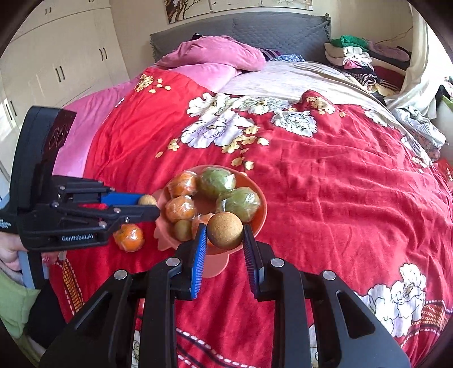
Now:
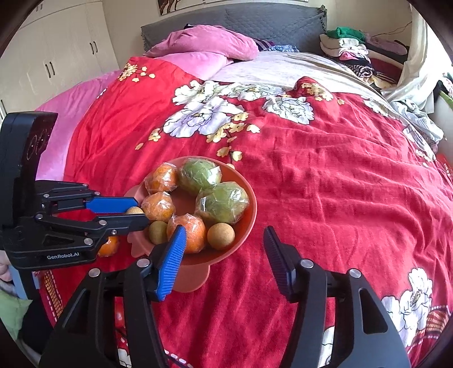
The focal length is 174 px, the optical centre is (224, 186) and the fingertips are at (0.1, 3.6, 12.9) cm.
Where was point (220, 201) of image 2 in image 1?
[237, 203]
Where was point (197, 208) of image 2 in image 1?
[218, 209]
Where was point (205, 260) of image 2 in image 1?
[224, 251]
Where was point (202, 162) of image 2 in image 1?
[219, 171]
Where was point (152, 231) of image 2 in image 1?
[178, 229]
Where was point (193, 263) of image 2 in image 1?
[214, 253]
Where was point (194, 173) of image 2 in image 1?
[213, 179]
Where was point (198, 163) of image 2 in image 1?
[215, 172]
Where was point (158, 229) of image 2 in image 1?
[183, 227]
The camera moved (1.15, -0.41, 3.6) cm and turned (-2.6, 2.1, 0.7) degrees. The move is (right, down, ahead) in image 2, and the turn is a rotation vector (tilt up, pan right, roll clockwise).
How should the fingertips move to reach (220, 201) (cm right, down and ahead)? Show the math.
Same point in image 1: (237, 203)
Lens distortion: small
Corrected for the turn = (237, 203) rotated by (2.6, -2.1, -0.7) degrees = (231, 195)
Shift in x = 231 - 220 = 11 px
Pixels from centre = 231 - 224 = 7 px
Depth = (focal length · move right - pixels from centre · move ahead) / shift = (174 · 1.15 - 7 · 3.6) / 11 = (200.1 - 25.2) / 11 = 174.9 / 11 = 15.9 cm
Right of the camera = (x - centre x) · depth / focal length = (220 - 224) · 15.9 / 174 = -0.4 cm
Down from the camera = (y - centre y) · depth / focal length = (201 - 186) · 15.9 / 174 = 1.4 cm
From the fingertips = (right, down, depth) - fingertips = (-0.4, 1.4, 15.9) - (0.1, 3.6, 12.9) = (-0.5, -2.2, 3.0) cm
Between the fingers? no
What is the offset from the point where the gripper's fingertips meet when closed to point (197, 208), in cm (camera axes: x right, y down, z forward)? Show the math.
Same point in image 1: (218, 209)
Lens distortion: small
Corrected for the turn = (218, 209) rotated by (2.6, -2.1, -0.7) degrees = (212, 201)
Shift in x = 212 - 197 = 15 px
Pixels from centre = 212 - 224 = -12 px
Depth = (focal length · move right - pixels from centre · move ahead) / shift = (174 · 1.15 - (-12) · 3.6) / 15 = (200.1 - (-43.2)) / 15 = 243.3 / 15 = 16.2 cm
Right of the camera = (x - centre x) · depth / focal length = (197 - 224) · 16.2 / 174 = -2.5 cm
Down from the camera = (y - centre y) · depth / focal length = (208 - 186) · 16.2 / 174 = 2.0 cm
From the fingertips = (right, down, depth) - fingertips = (-2.5, 2.0, 16.2) - (0.1, 3.6, 12.9) = (-2.6, -1.6, 3.3) cm
Between the fingers? no
